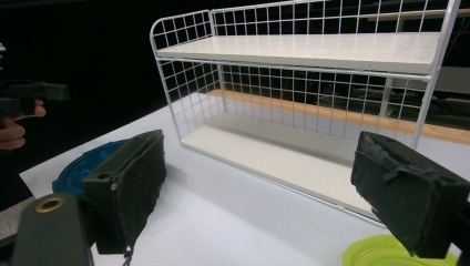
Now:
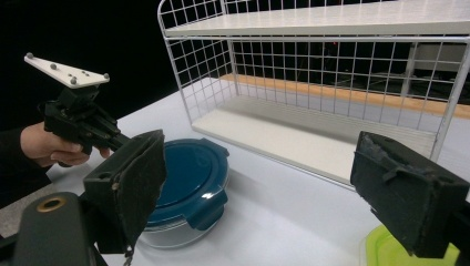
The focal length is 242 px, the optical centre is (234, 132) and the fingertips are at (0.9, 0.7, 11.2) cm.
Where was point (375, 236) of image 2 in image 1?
[351, 253]
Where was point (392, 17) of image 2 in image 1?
[365, 52]
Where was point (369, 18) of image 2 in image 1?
[346, 52]
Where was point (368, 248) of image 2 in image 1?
[345, 264]
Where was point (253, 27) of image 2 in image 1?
[241, 53]
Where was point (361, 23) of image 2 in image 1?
[339, 58]
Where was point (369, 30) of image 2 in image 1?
[346, 64]
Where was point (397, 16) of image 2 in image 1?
[369, 52]
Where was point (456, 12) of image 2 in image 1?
[416, 53]
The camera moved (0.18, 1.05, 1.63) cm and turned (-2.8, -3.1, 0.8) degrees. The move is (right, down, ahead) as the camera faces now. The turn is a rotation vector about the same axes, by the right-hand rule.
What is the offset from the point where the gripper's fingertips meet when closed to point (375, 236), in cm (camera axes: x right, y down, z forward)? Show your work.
In image 1: (351, 253)
Lens distortion: small
Without the rotation = (351, 253) rotated by (2.8, 3.1, -0.8) degrees = (366, 240)
Disparity in x = 366 - 375 = -9 px, too small to triangulate
Depth ≈ 18.7 cm
Right of the camera = (x - centre x) × depth / focal length = (375 - 234) × 18.7 / 242 = 10.9 cm
Down from the camera = (y - centre y) × depth / focal length = (236 - 132) × 18.7 / 242 = 8.0 cm
From the fingertips = (right, down, depth) - fingertips = (10.9, 8.0, 18.7) - (0.9, 0.7, 11.2) = (10.0, 7.3, 7.5) cm
Between the fingers? no
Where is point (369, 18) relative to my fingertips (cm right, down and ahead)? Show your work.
In image 1: (346, 52)
Lens distortion: small
Without the rotation = (346, 52) rotated by (2.8, 3.1, -0.8) degrees = (363, 35)
Disparity in y = 35 - 18 = 17 px
Pixels from centre = 35 - 132 = -97 px
Depth = (focal length × move down - pixels from centre × move ahead) / disparity = (242 × 1.05 - (-97) × 1.63) / 17 = (254.1 - (-158.11)) / 17 = 412.21 / 17 = 24.2 cm
Right of the camera ≈ 13.7 cm
Down from the camera ≈ -11.6 cm
From the fingertips = (right, down, depth) - fingertips = (13.7, -11.6, 24.2) - (0.9, 0.7, 11.2) = (12.8, -12.3, 13.0) cm
Between the fingers? no
